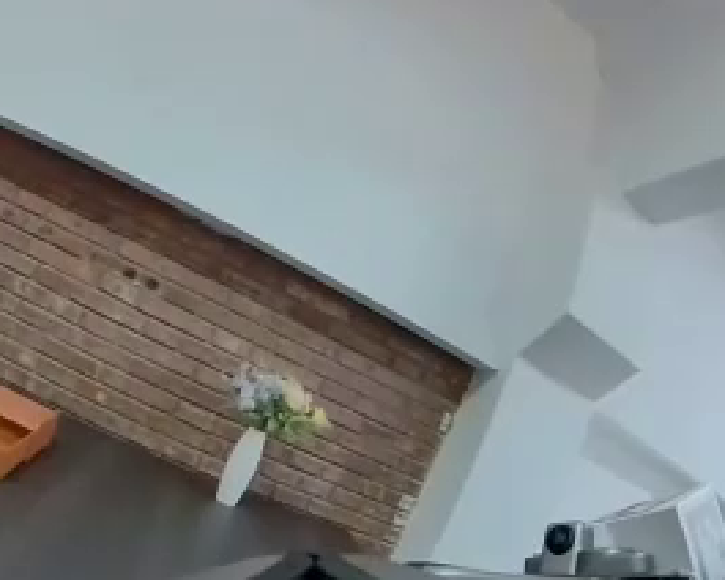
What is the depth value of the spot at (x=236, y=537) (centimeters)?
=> 74.6 cm.
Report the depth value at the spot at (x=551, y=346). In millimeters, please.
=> 1232 mm.
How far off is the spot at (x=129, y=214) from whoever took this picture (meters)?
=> 1.088 m.
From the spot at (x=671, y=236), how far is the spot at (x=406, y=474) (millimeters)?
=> 1416 mm.
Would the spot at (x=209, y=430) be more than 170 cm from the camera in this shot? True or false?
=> False.
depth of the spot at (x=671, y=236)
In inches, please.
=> 60.4 in.
